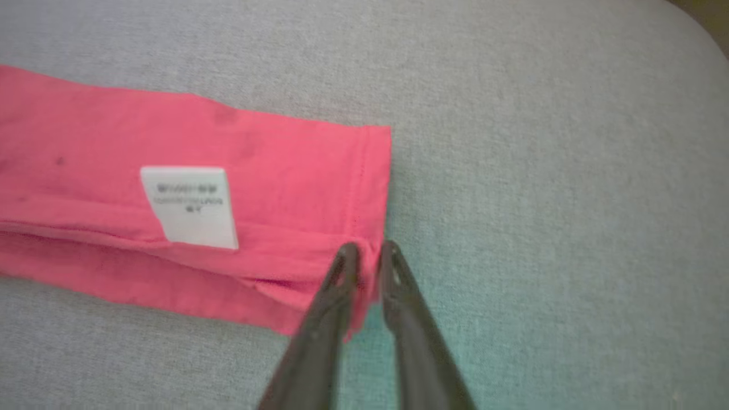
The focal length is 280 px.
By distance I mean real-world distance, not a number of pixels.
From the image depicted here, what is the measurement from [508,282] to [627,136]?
0.13 metres

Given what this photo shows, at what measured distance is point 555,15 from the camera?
0.699ft

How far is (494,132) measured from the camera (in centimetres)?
17.0

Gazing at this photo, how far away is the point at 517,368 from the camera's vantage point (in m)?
0.13

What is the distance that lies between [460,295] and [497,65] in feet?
0.52

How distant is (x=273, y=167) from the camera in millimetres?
149

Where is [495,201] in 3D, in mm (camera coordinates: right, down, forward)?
(73, -15, 156)

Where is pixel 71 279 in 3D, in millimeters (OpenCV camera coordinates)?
(-144, 25, 132)

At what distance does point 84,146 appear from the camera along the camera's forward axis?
15.1cm

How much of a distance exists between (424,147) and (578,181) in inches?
3.66

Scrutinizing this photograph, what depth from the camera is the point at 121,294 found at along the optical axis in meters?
0.13

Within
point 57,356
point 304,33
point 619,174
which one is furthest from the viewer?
point 304,33

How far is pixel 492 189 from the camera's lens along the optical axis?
6.24 inches

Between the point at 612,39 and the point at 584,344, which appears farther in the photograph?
the point at 612,39

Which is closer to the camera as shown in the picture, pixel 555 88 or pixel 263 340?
pixel 263 340

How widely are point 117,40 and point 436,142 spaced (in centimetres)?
23.9

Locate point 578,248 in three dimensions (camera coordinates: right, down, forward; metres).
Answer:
(0.116, 0.011, 0.150)

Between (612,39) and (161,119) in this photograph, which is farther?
(612,39)

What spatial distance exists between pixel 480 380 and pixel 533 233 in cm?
8.1

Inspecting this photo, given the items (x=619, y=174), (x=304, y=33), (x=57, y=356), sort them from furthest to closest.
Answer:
(x=304, y=33), (x=619, y=174), (x=57, y=356)

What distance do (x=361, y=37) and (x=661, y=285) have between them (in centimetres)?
23.6

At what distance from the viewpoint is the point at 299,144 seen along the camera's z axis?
156 mm

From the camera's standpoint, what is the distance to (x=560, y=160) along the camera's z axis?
16.5cm
